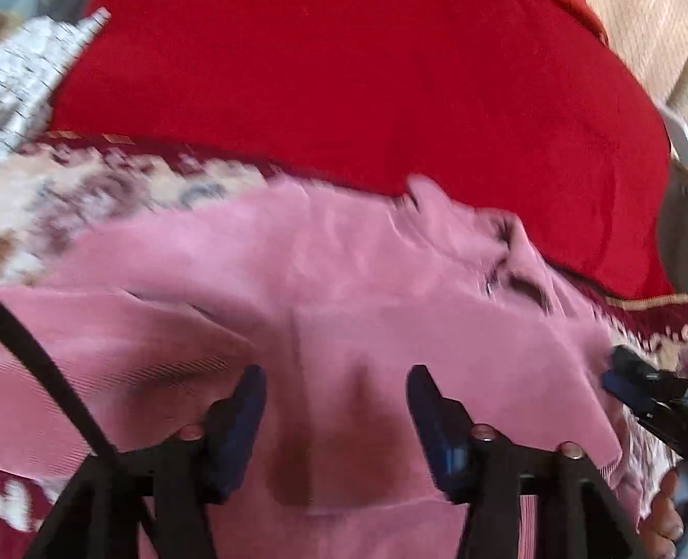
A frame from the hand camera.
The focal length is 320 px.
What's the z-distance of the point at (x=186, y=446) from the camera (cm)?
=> Its depth is about 6.4 cm.
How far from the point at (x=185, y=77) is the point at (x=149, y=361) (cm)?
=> They're about 39.1 cm apart.
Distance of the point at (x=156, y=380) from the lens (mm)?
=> Roughly 112 mm.
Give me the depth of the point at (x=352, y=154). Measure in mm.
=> The point at (x=352, y=154) sits about 368 mm away.
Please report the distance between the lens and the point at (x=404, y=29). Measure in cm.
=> The camera is 34.0 cm from the point at (x=404, y=29).
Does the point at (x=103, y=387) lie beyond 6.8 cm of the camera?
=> Yes.
